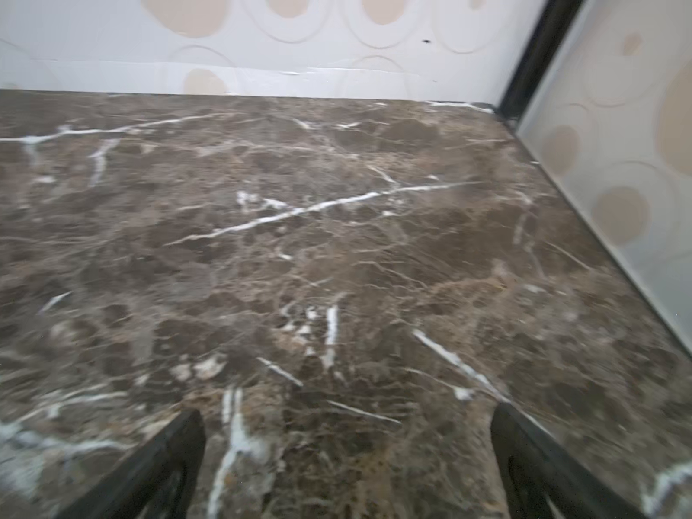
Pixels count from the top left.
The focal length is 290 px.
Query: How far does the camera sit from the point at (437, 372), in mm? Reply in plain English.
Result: The point at (437, 372) sits 172 millimeters from the camera.
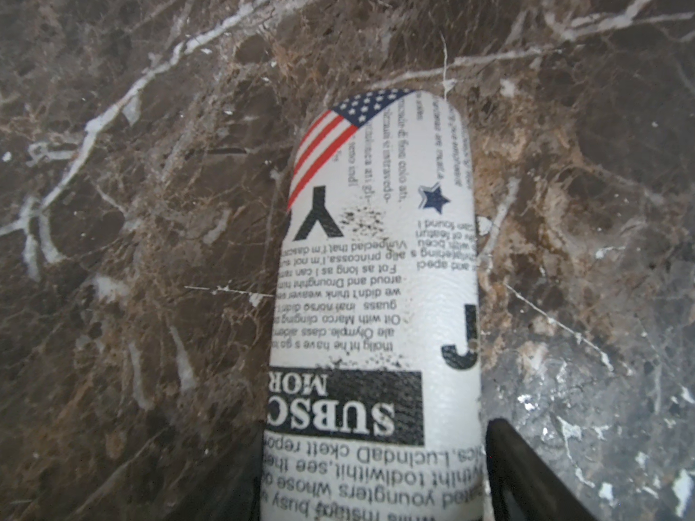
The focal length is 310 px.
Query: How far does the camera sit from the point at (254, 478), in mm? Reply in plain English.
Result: The point at (254, 478) sits 81 millimeters from the camera.
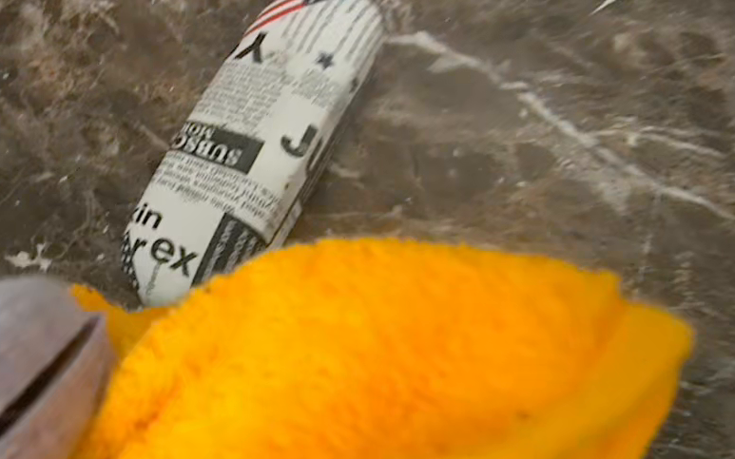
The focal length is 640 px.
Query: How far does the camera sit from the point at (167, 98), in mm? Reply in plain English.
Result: The point at (167, 98) sits 315 millimeters from the camera.
